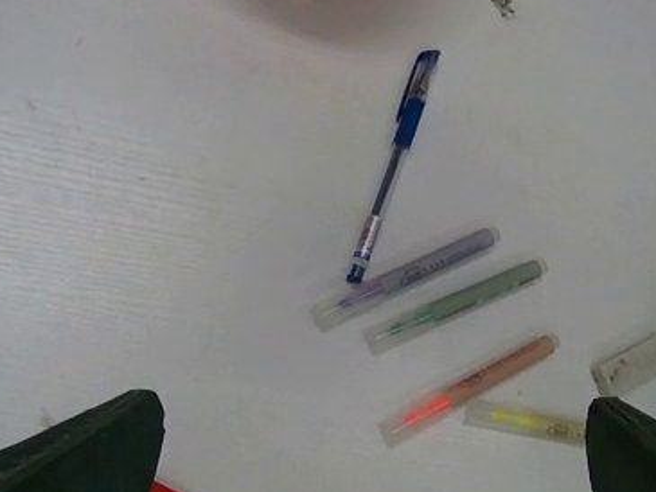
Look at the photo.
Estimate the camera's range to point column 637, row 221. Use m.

Approx. 0.437 metres

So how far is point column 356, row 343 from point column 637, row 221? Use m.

Approx. 0.208 metres

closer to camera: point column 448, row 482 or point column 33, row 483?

Point column 33, row 483

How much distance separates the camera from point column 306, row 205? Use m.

Approx. 0.376 metres

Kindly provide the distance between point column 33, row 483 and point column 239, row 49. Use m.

Approx. 0.320 metres

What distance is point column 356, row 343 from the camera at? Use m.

Approx. 0.363 metres

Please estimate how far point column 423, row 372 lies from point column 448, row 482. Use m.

Approx. 0.060 metres

